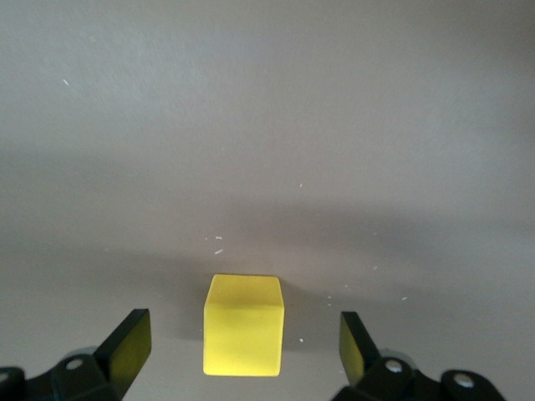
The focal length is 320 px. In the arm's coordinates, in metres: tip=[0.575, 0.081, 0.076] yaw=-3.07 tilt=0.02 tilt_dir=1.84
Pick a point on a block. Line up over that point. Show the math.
Block: pixel (245, 336)
Spot straight below the gripper: (253, 265)
Error right in the picture ≈ -0.004 m
Error up in the picture ≈ -0.029 m
Picture right, in the arm's axes = (cos(yaw), sin(yaw)) = (cos(-3.07), sin(-3.07)) = (-0.997, -0.072)
Picture up, in the arm's axes = (-sin(yaw), cos(yaw)) = (0.072, -0.997)
Move = error right × picture right + error up × picture up = -0.004 × (-0.997, -0.072) + (-0.029) × (0.072, -0.997) = (0.002, 0.029) m
Target = tip + move = (0.575, 0.081) + (0.002, 0.029) = (0.577, 0.110) m
Length of the move = √(0.002² + 0.029²) = 0.029 m
Lined up to begin with (within 0.02 m)? 0.029 ≥ 0.02, so no
